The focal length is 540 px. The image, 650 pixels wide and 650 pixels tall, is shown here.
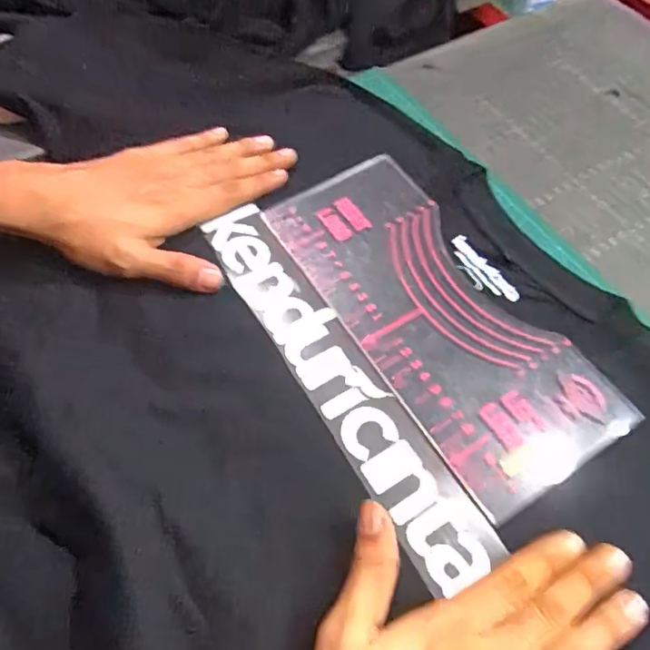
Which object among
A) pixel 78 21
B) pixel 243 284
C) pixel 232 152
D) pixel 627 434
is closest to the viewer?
pixel 627 434

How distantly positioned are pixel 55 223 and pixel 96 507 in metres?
0.181

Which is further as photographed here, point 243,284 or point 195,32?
point 195,32

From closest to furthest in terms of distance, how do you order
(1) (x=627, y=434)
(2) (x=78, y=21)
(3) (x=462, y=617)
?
(3) (x=462, y=617)
(1) (x=627, y=434)
(2) (x=78, y=21)

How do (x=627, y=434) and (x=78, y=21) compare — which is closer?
(x=627, y=434)

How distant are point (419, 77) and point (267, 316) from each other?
28.6 cm

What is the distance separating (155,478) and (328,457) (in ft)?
0.320

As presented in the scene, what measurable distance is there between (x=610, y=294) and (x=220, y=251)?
0.272 m

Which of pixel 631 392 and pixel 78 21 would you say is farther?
pixel 78 21

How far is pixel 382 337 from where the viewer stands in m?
0.348

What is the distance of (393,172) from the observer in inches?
16.39

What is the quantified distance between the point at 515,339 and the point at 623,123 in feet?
0.866

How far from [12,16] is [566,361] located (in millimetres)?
555

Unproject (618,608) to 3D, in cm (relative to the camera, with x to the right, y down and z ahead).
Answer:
(14.5, 14.0, 26.8)

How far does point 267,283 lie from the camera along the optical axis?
1.221 ft

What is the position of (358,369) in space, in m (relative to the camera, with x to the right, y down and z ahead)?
(0.021, 0.028, 0.341)

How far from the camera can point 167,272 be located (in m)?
0.356

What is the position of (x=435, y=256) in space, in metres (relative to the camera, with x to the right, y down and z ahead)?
(0.078, -0.049, 0.385)

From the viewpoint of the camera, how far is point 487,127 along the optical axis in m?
0.462

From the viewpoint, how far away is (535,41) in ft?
1.698

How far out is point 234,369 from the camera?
0.345m

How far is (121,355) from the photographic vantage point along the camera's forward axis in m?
0.341

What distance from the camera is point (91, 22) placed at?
51.3 cm
